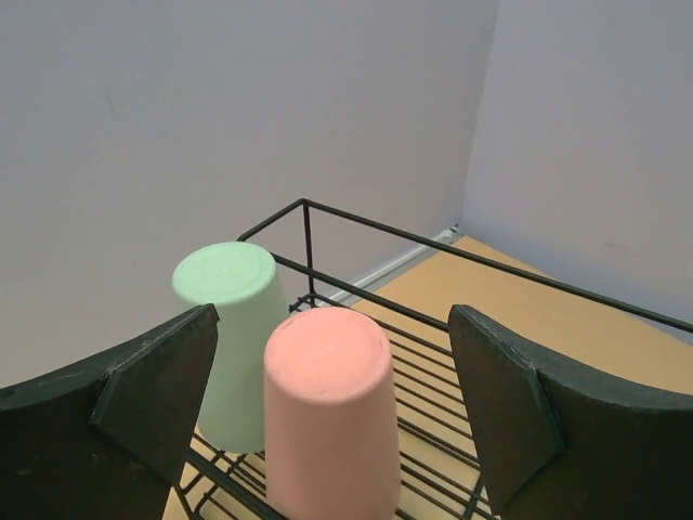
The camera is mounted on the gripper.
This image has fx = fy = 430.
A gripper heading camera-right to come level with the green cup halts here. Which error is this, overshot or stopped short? overshot
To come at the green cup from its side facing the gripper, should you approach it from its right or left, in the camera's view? right
